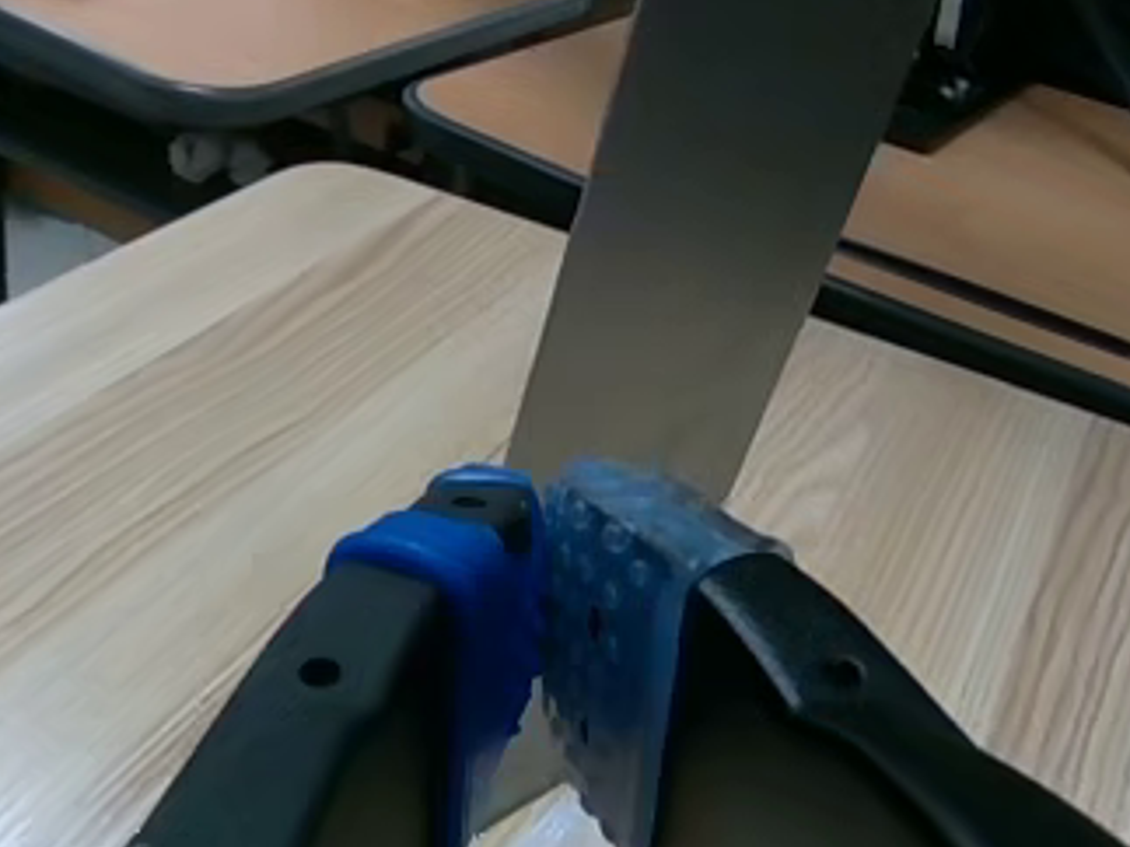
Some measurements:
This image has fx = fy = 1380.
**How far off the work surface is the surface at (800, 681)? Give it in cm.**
22.0

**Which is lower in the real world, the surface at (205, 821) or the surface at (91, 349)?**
surface at (91, 349)

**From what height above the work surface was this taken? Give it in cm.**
27.6

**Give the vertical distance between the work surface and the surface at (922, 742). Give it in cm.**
22.2

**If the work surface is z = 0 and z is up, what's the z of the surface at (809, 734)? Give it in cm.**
22.0

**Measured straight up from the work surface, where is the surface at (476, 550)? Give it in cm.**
21.4

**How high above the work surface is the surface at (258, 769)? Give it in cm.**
21.6

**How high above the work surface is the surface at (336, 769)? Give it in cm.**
21.7

